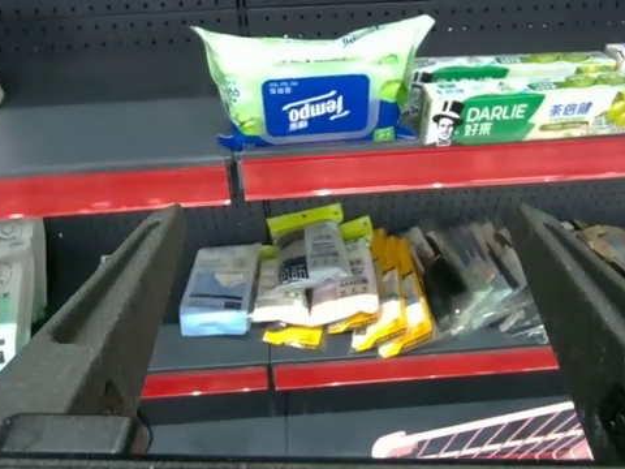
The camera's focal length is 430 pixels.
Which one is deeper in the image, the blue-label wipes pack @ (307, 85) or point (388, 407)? Point (388, 407)
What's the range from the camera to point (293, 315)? Approximately 75.5 centimeters
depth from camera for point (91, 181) Approximately 40.9 centimeters
